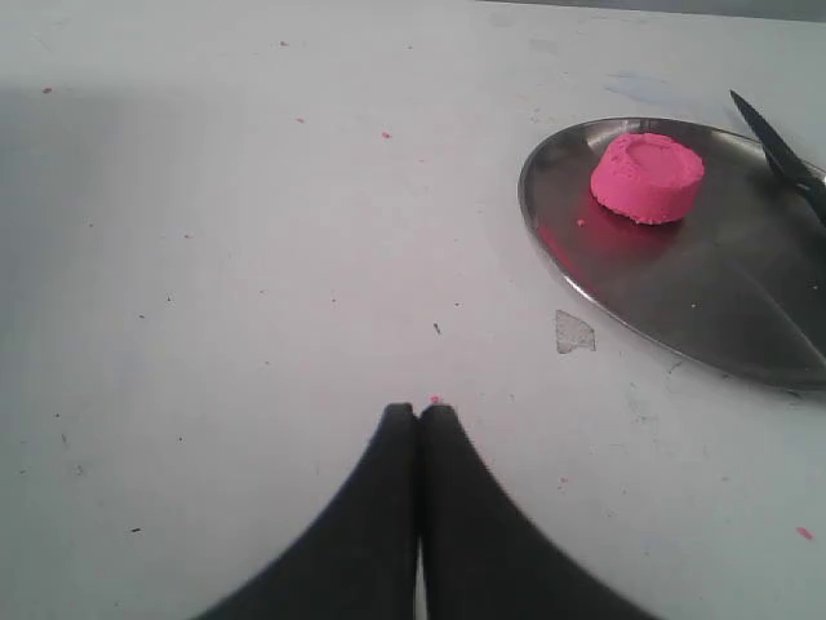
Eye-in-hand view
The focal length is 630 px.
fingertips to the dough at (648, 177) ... 32.9 centimetres
